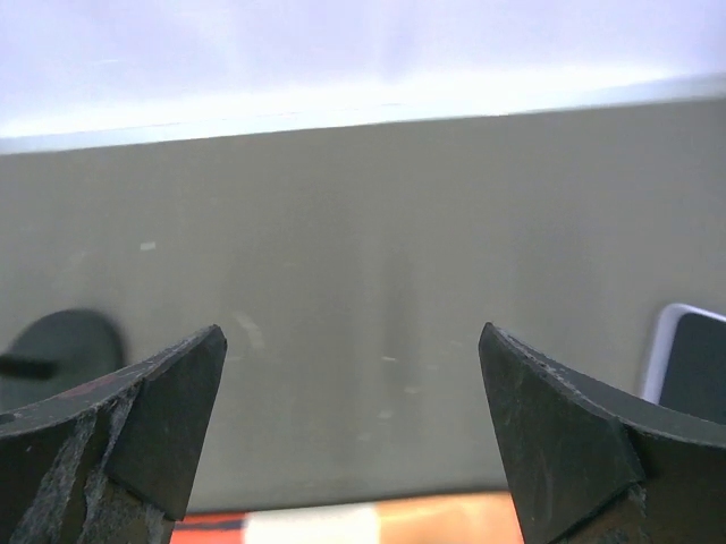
Q: What's the distance between the spot at pixel (632, 130) and the spot at pixel (581, 424)?
1. 16.9 centimetres
2. 26.0 centimetres
3. 61.9 centimetres
4. 40.2 centimetres
A: 4
Q: Can you tell how far the spot at pixel (3, 360) is from the camera?
1. 37.9 centimetres
2. 18.7 centimetres
A: 1
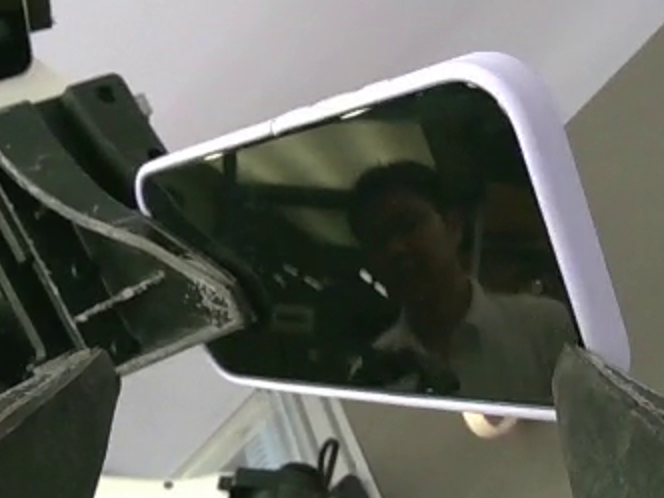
Q: What's the distance between the spot at pixel (441, 425) and the spot at pixel (23, 287)?
1. 46.2 centimetres
2. 87.8 centimetres
3. 24.3 centimetres
A: 1
Q: Can you tell how far the spot at pixel (197, 379) is from the camera?
1. 87.1 centimetres
2. 171.5 centimetres
3. 22.4 centimetres
4. 44.2 centimetres
A: 1
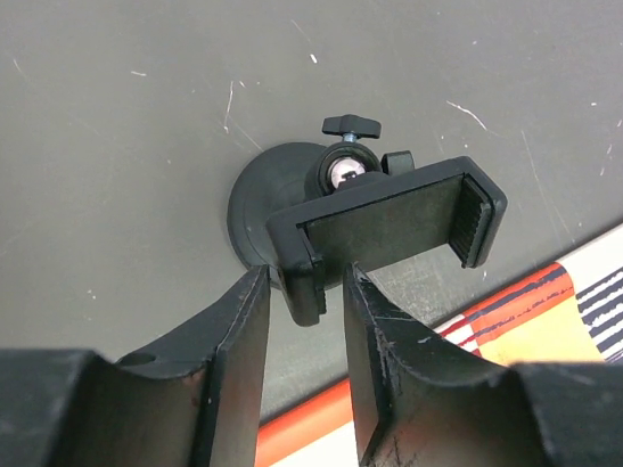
Q: What's the distance between the spot at pixel (236, 73) and the spot at pixel (284, 66)?
1. 3.8 centimetres
2. 2.0 centimetres
A: 1
Q: Can you tell how far the spot at pixel (417, 18) is from the camera?
1. 131.8 centimetres
2. 70.1 centimetres
3. 19.8 centimetres
4. 37.2 centimetres
A: 4
